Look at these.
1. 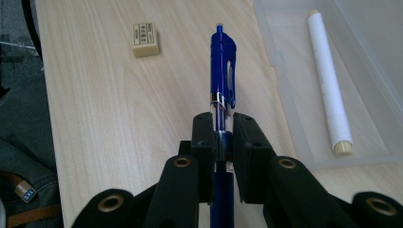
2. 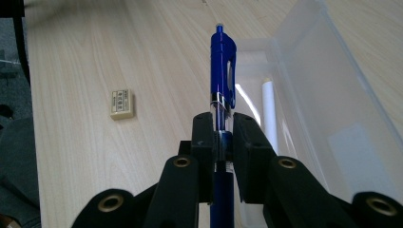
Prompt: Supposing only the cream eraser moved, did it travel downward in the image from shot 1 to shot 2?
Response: yes

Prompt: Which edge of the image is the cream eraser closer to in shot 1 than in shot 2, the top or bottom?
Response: top

